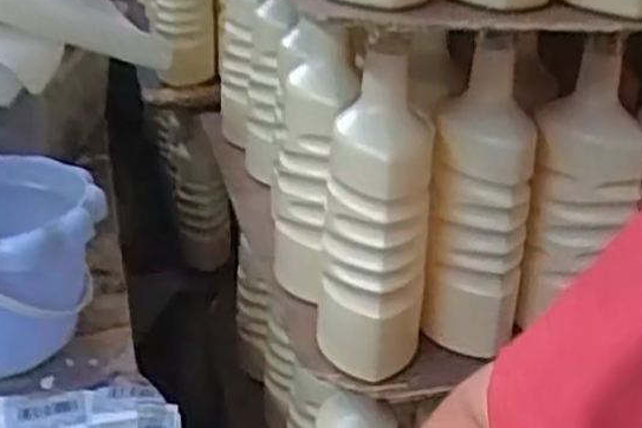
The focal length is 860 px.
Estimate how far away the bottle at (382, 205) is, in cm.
59.6
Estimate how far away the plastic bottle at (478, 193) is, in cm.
61.9
